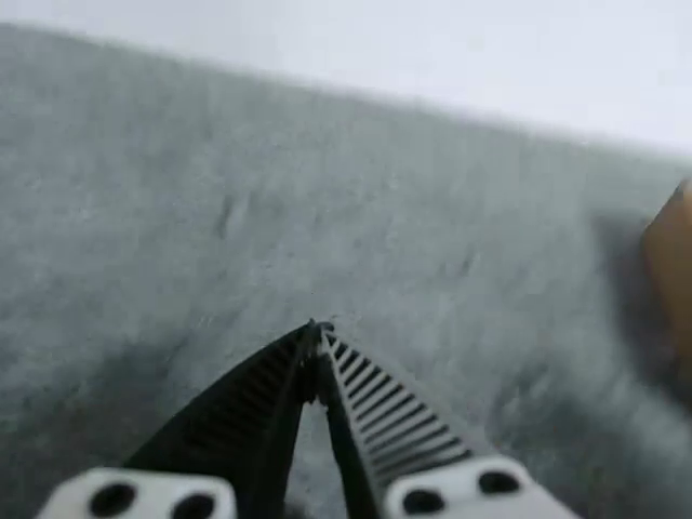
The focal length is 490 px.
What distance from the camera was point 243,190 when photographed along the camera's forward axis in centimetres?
30.8

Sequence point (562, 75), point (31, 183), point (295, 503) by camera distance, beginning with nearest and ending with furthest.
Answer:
point (295, 503) → point (31, 183) → point (562, 75)

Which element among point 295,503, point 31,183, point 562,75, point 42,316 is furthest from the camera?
point 562,75

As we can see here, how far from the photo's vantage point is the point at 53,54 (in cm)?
40.0

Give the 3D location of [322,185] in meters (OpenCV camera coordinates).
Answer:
(-0.016, -0.050, 0.325)

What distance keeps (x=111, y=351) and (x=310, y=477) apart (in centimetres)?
10.2

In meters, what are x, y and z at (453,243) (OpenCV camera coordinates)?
(0.066, -0.010, 0.301)

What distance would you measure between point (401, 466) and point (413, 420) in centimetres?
1.2

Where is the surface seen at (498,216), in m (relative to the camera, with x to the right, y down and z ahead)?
(0.103, -0.029, 0.328)

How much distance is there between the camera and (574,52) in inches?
15.50

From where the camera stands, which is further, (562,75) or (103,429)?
(562,75)

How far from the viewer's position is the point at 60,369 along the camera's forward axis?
0.204m

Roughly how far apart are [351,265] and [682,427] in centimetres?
17.7

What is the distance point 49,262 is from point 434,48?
0.325m

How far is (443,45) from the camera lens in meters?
0.402

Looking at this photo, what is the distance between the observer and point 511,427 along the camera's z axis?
214mm

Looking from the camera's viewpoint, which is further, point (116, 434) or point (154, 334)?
point (154, 334)

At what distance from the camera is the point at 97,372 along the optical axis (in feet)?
0.675

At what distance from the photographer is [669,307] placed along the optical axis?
28.0 centimetres

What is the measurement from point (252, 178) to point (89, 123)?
0.405 feet

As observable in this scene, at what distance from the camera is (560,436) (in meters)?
0.214

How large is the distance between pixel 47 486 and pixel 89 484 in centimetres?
12.8

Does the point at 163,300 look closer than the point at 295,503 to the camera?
No
